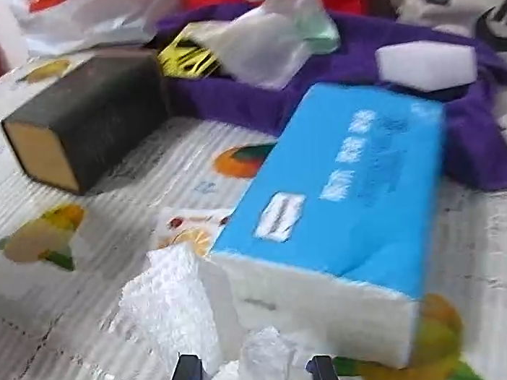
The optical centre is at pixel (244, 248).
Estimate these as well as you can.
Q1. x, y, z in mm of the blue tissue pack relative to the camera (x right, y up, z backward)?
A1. (38, 28, -192)

